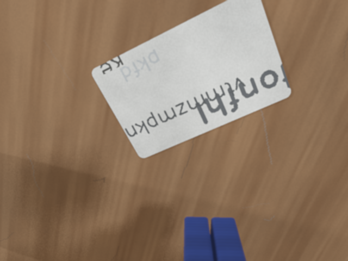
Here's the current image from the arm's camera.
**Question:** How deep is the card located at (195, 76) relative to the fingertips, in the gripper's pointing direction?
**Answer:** 5.4 centimetres

